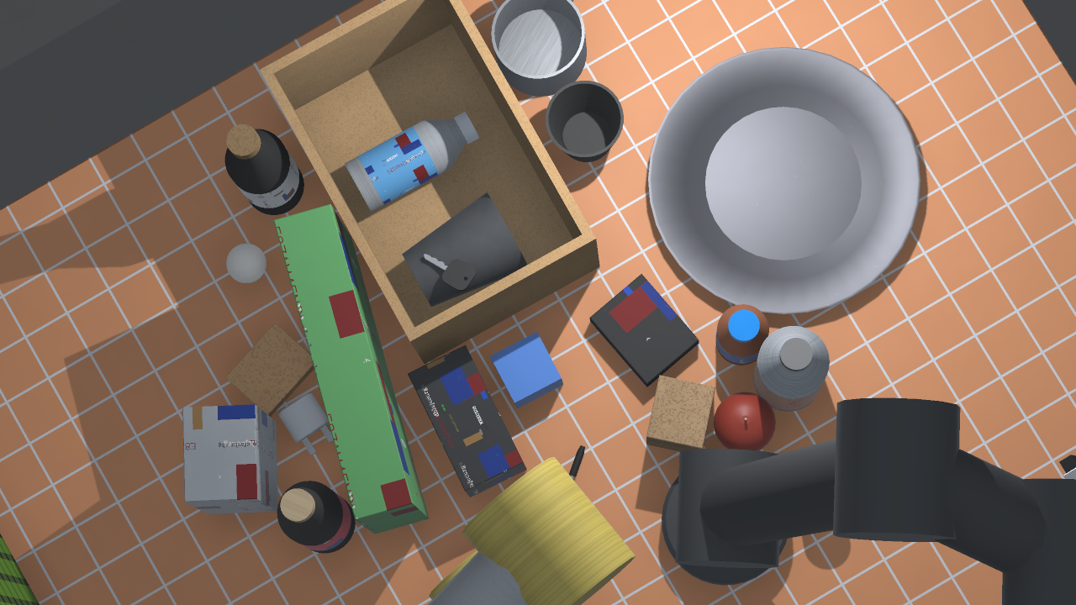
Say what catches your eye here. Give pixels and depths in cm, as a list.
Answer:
- plate (784, 180): 295.1 cm
- plug (305, 420): 292.4 cm

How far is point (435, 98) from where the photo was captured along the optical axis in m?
2.979

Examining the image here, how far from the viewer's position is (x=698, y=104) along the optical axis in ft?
9.688

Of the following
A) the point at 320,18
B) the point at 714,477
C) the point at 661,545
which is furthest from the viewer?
the point at 320,18

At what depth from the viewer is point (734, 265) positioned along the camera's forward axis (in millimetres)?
2935

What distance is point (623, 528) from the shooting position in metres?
2.911

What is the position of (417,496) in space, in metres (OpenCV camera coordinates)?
(-0.116, 0.186, 2.832)

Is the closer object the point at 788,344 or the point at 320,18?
the point at 788,344

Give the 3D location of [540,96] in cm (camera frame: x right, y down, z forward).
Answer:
(0.3, -20.8, 297.6)

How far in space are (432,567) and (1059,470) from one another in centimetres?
62.3

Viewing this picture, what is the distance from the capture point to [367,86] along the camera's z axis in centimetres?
298.4

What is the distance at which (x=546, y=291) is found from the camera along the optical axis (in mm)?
2923

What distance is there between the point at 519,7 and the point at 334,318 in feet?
1.334

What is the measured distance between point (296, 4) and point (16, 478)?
1167 mm

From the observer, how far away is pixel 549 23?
2984mm

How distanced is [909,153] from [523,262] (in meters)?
0.400

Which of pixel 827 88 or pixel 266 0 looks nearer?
pixel 827 88

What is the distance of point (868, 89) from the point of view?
294.4 cm
